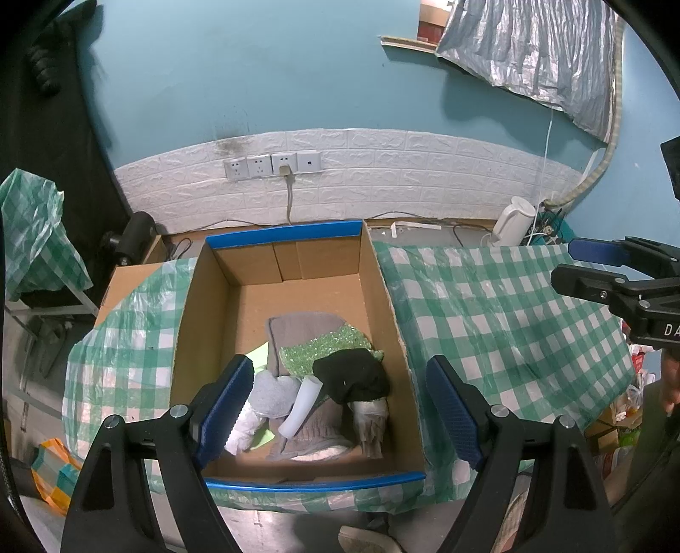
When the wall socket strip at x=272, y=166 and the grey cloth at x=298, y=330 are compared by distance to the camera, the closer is the grey cloth.
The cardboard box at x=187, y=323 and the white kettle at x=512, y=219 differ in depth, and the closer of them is the cardboard box.
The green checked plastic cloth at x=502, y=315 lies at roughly three hundred ninety-five millimetres from the camera.
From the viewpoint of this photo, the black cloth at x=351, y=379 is two hundred twenty-eight millimetres away.
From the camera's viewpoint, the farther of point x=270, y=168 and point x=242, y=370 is point x=270, y=168.
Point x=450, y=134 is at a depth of seven hundred thirty-five millimetres.
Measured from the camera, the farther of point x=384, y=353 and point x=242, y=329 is point x=242, y=329.
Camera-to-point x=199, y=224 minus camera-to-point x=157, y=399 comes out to six hundred seventy-one millimetres.
